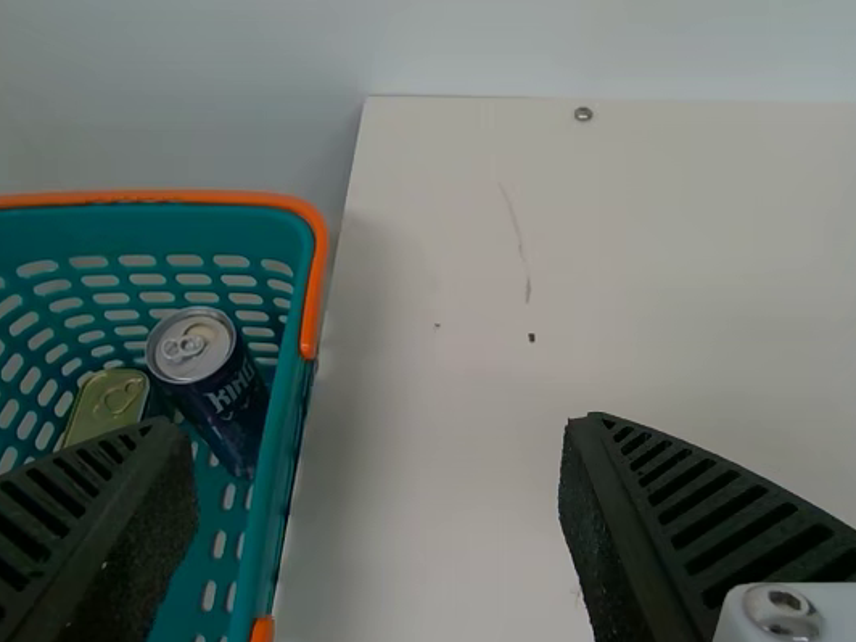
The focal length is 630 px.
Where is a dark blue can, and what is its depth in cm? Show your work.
Position in the image: (197, 353)
Edges: (183, 415), (254, 364)
Apparent span = √((254 - 183)² + (415 - 364)²) = 87 px
Physical span ≈ 5.4 cm
Depth = focal length × physical span / apparent span = 630 × 5.4 / 87 = 39.1 cm
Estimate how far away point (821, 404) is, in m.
0.350
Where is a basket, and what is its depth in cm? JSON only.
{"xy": [36, 293], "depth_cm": 44.5}
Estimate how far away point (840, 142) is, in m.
0.451
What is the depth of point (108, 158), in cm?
56.9
